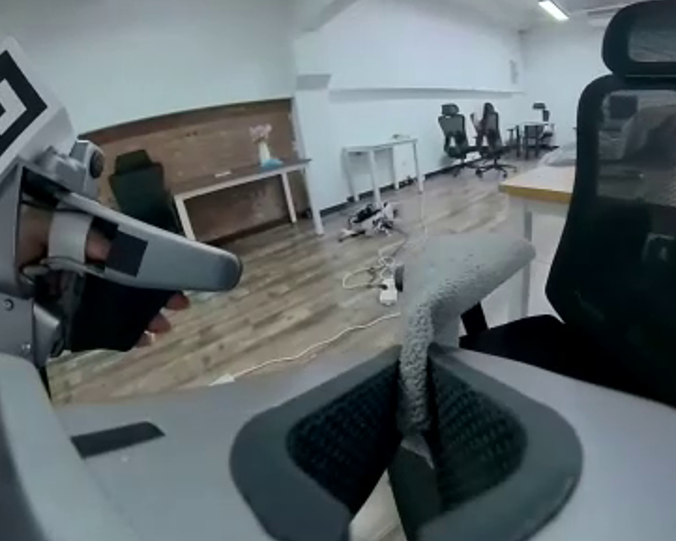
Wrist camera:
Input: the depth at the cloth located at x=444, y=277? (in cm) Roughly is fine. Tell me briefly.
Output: The distance between the lens and the cloth located at x=444, y=277 is 11 cm.
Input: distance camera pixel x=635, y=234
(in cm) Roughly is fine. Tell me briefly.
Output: The z-distance from the camera to pixel x=635, y=234 is 31 cm.
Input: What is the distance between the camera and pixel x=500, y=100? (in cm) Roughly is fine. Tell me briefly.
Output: The camera sees pixel x=500, y=100 at a depth of 440 cm.
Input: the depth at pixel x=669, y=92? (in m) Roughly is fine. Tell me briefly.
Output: The camera is separated from pixel x=669, y=92 by 0.19 m.
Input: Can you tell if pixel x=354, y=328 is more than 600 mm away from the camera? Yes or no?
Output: Yes.
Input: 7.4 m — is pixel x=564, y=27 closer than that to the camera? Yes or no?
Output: Yes.
